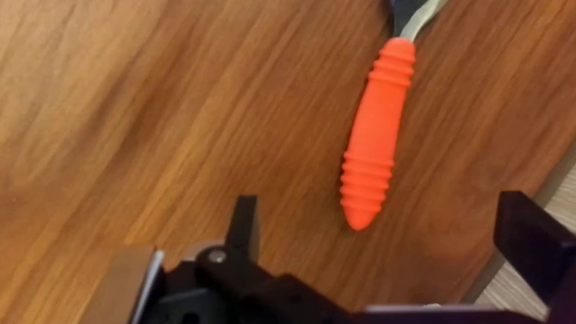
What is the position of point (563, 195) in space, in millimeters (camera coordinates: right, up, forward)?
(137, -17, 215)

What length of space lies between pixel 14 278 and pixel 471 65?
22.2 centimetres

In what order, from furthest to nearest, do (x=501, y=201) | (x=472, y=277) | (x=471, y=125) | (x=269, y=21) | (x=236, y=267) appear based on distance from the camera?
(x=472, y=277)
(x=471, y=125)
(x=269, y=21)
(x=501, y=201)
(x=236, y=267)

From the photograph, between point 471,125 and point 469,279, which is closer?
point 471,125

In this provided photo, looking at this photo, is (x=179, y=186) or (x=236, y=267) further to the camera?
(x=179, y=186)

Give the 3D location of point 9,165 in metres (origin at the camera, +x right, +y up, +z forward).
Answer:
(-0.111, -0.001, 0.181)

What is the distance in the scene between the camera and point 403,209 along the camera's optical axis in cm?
21.3

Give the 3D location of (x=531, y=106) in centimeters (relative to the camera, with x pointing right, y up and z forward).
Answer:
(11.8, 2.7, 20.9)

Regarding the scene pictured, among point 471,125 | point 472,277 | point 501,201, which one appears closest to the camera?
point 501,201

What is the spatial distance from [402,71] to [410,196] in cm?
6.1

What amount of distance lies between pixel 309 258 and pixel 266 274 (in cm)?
10.8

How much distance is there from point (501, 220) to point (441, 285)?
0.083m

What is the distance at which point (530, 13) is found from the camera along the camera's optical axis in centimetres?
19.6

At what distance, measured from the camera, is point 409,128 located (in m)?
0.202

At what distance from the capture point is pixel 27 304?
197mm

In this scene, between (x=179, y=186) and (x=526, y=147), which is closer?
(x=179, y=186)

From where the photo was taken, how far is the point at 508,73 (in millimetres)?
202

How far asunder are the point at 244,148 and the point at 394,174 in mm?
71

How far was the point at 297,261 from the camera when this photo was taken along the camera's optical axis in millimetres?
211

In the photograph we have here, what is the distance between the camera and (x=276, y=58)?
185 mm

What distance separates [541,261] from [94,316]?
12.3 centimetres

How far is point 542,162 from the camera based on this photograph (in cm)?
21.7

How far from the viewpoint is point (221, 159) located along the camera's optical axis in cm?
19.3
